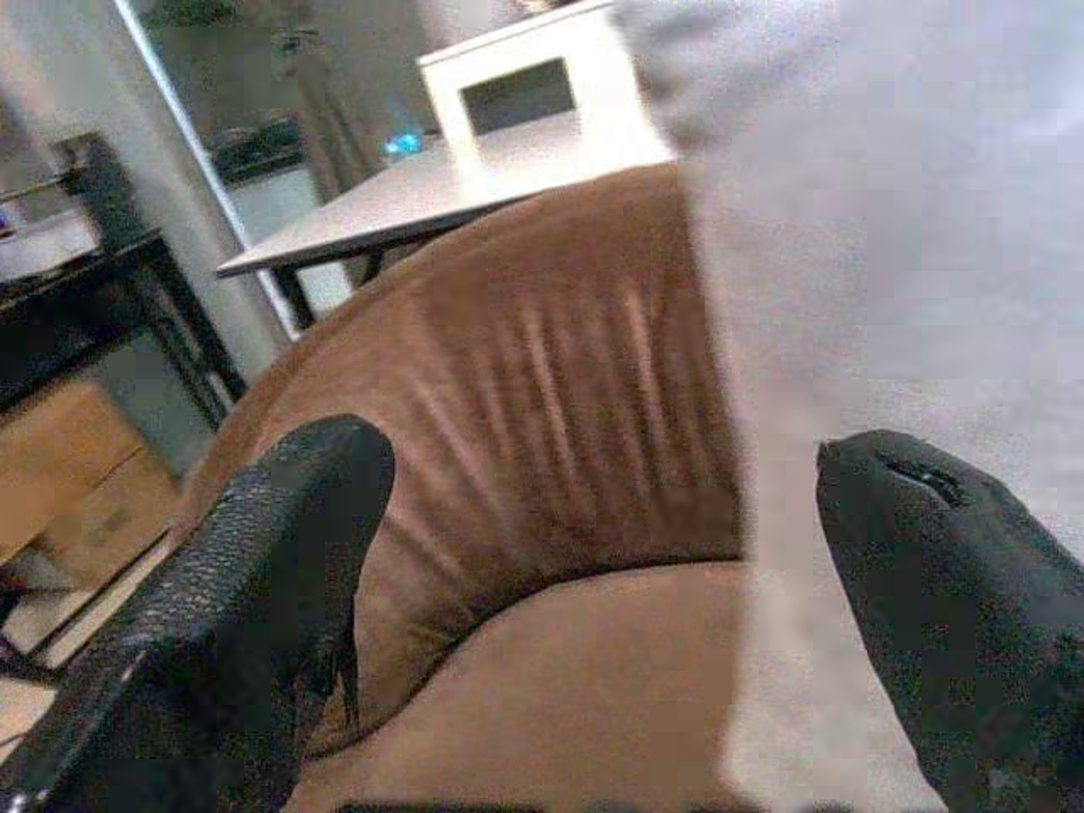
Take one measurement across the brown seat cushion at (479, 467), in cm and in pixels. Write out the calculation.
True span ≈ 37.0 cm
Edge pixels: (388, 274), (537, 590)
Apparent span = √((537 − 388)² + (590 − 274)²) = 349 px
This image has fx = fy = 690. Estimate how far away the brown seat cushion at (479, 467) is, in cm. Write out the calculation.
Depth = focal length × true span ÷ apparent span = 690 × 37.0 ÷ 349 = 73.2 cm
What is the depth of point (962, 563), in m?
0.070
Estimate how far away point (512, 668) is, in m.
0.653
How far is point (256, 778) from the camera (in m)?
0.066
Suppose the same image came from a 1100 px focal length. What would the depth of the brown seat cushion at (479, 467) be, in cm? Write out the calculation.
Depth = focal length × true span ÷ apparent span = 1100 × 37.0 ÷ 349 = 116.6 cm
